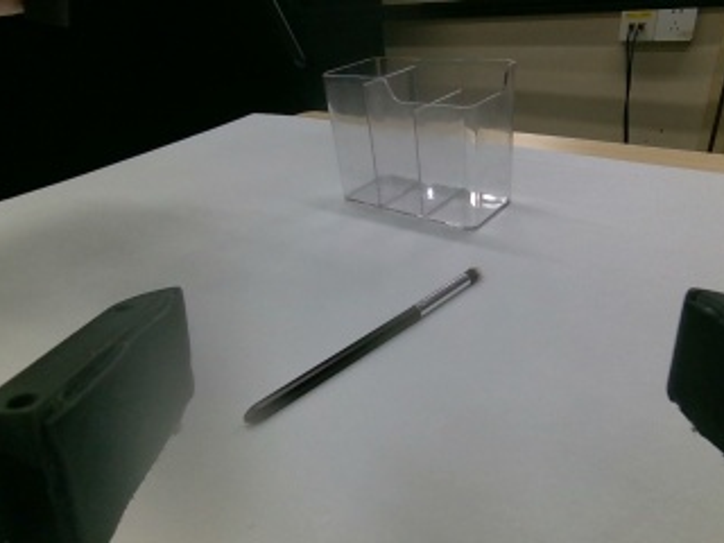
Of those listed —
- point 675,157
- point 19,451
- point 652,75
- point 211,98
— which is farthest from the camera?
point 652,75

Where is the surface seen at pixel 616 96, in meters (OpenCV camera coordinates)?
(0.710, -0.489, 1.331)

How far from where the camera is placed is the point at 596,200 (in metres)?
0.346

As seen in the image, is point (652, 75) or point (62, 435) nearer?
point (62, 435)

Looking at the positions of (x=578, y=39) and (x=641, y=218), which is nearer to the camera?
(x=641, y=218)

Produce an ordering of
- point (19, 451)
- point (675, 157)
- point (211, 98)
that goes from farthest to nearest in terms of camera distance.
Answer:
point (211, 98), point (675, 157), point (19, 451)

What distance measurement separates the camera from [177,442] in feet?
0.700

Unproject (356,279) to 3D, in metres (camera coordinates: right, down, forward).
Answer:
(-0.003, 0.005, 0.302)

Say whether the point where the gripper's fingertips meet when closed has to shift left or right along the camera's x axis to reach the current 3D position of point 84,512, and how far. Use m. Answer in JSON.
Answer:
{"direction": "left", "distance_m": 0.045}

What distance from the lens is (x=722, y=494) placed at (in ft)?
0.516

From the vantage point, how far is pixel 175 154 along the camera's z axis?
592mm

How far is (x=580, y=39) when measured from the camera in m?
1.319

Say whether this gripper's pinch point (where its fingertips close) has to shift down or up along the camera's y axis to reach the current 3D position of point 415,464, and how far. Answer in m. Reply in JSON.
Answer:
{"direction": "down", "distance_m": 0.067}

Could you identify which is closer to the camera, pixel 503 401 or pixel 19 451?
pixel 19 451

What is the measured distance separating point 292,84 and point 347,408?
1105mm

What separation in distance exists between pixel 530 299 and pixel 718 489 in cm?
12.2

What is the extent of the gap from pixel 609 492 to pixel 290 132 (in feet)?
1.758

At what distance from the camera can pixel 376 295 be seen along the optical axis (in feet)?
0.936

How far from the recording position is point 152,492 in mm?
194

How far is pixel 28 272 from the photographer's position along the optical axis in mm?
373

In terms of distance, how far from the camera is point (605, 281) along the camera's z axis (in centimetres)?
26.5

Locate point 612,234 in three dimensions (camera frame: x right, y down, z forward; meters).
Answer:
(0.160, -0.024, 0.306)

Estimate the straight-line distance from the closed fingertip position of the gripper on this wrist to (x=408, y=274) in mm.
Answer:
188

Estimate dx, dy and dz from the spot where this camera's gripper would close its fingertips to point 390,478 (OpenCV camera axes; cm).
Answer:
(-0.3, 7.1, 7.1)

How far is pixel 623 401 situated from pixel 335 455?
11.9 cm

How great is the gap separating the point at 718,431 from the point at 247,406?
189 mm

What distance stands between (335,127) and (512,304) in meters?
0.197
